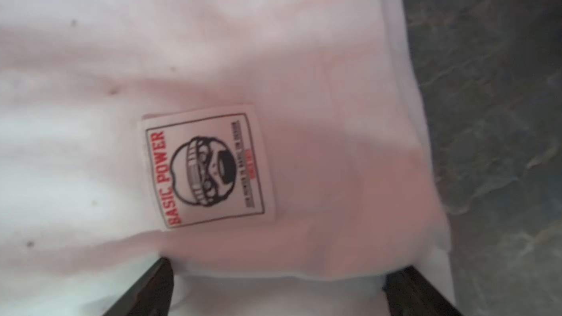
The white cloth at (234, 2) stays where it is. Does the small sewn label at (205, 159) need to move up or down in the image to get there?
Up

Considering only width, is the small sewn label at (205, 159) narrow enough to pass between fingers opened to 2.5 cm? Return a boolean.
False

